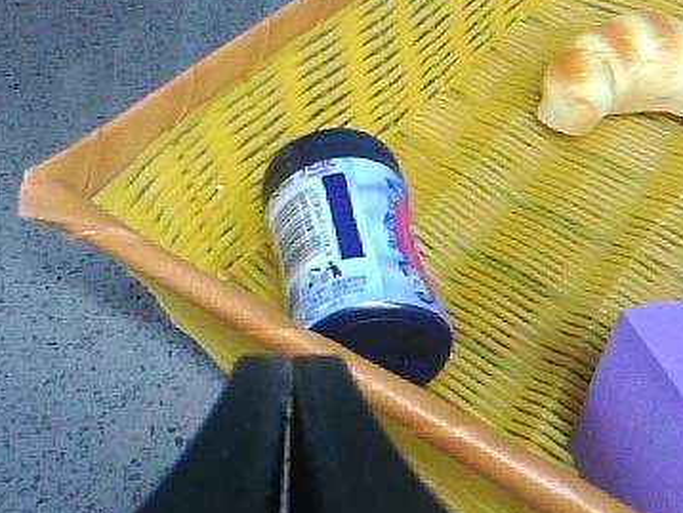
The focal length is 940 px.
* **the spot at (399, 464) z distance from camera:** 3 inches
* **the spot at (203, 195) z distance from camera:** 12 inches
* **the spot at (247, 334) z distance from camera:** 9 inches
